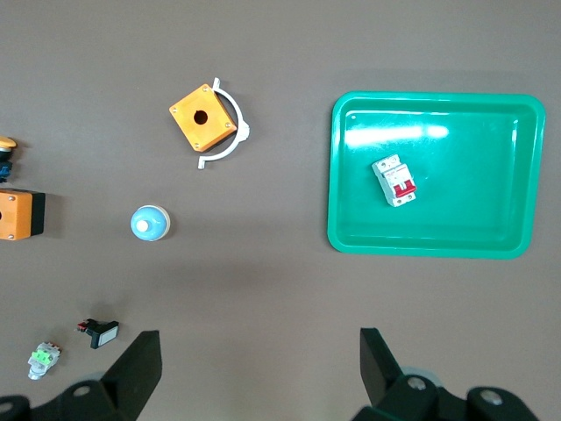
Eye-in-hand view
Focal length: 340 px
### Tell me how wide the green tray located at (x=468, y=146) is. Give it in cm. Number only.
33.3

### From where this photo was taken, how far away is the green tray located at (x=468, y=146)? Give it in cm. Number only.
56.2

